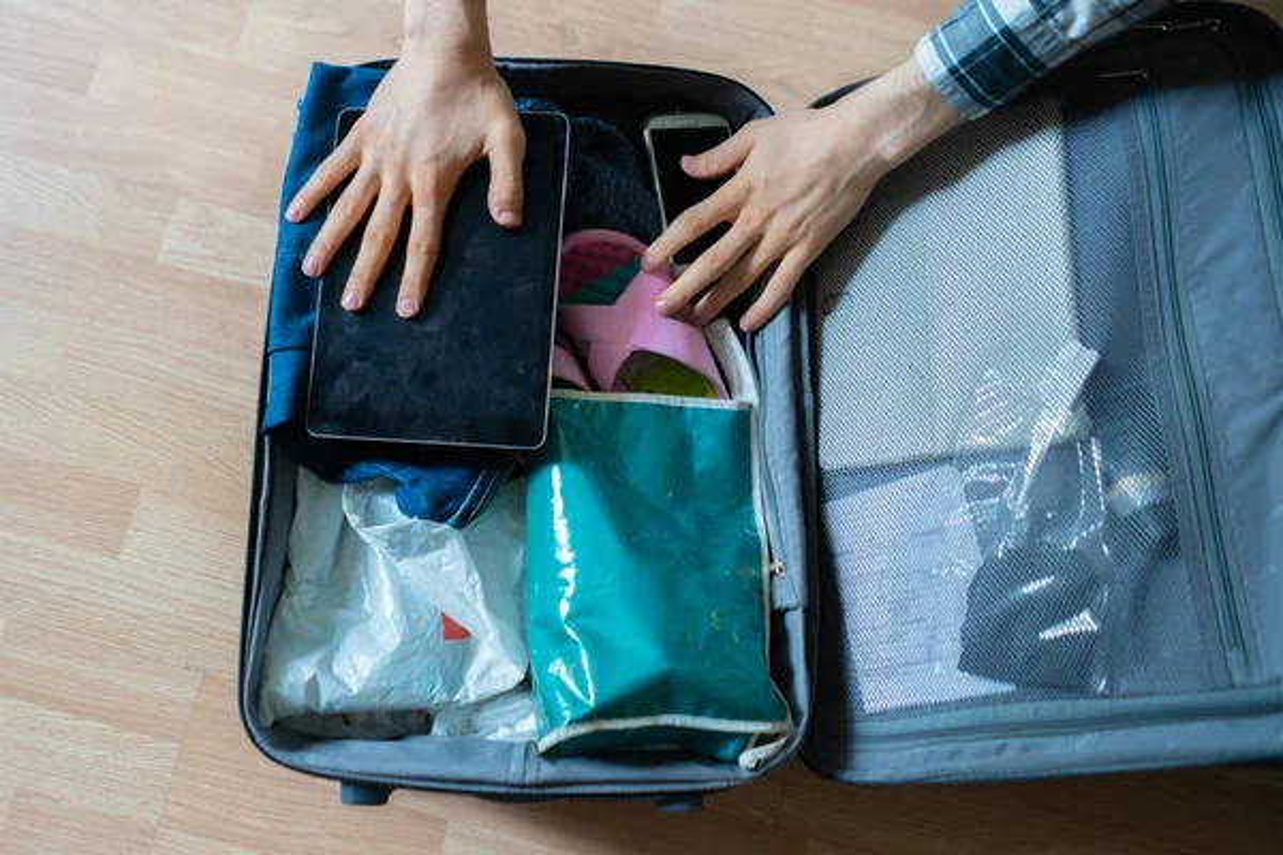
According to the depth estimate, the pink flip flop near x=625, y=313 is 112 centimetres from the camera.
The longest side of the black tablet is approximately 27 centimetres.
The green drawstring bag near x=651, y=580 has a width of 17 centimetres.
